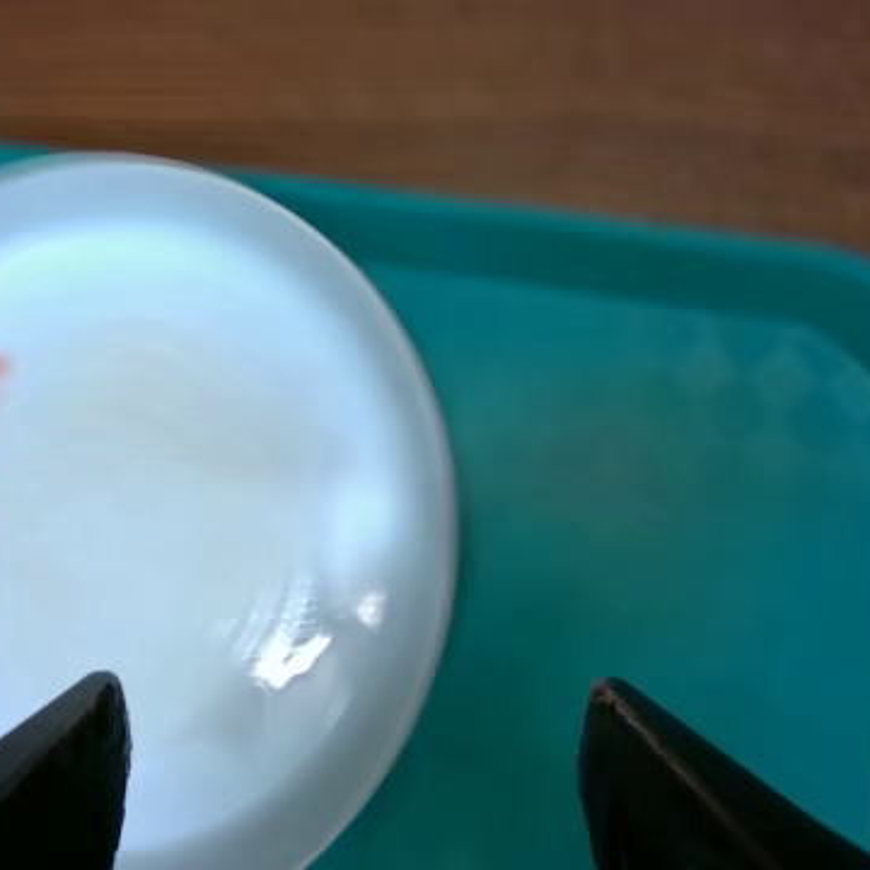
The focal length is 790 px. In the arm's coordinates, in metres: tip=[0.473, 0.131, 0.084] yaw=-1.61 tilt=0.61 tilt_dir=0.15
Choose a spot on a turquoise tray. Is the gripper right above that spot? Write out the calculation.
Turquoise tray: pixel (735, 431)
Where the gripper would land: (398, 648)
Offset right in the image ≈ 0.076 m
Offset up in the image ≈ 0.049 m
Image right, in the arm's axes = (cos(yaw), sin(yaw)) = (cos(-1.61), sin(-1.61)) = (-0.039, -0.999)
Image up, in the arm's axes = (-sin(yaw), cos(yaw)) = (0.999, -0.039)
Move = offset right * image right + offset up * image up = 0.076 * (-0.039, -0.999) + 0.049 * (0.999, -0.039) = (0.046, -0.078) m
Target = tip + move = (0.473, 0.131) + (0.046, -0.078) = (0.519, 0.053) m
Distance to move = sqrt(0.046^2 + (-0.078)^2) = 0.091 m
Lined up (within 0.02 m)? 0.091 >= 0.02, so no
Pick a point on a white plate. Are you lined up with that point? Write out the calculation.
White plate: pixel (85, 450)
Where the gripper would land: (398, 648)
Offset right in the image ≈ -0.079 m
Offset up in the image ≈ 0.046 m
Image right, in the arm's axes = (cos(yaw), sin(yaw)) = (cos(-1.61), sin(-1.61)) = (-0.039, -0.999)
Image up, in the arm's axes = (-sin(yaw), cos(yaw)) = (0.999, -0.039)
Move = offset right * image right + offset up * image up = -0.079 * (-0.039, -0.999) + 0.046 * (0.999, -0.039) = (0.049, 0.077) m
Target = tip + move = (0.473, 0.131) + (0.049, 0.077) = (0.522, 0.208) m
Distance to move = sqrt(0.049^2 + 0.077^2) = 0.091 m
Lined up (within 0.02 m)? 0.091 >= 0.02, so no
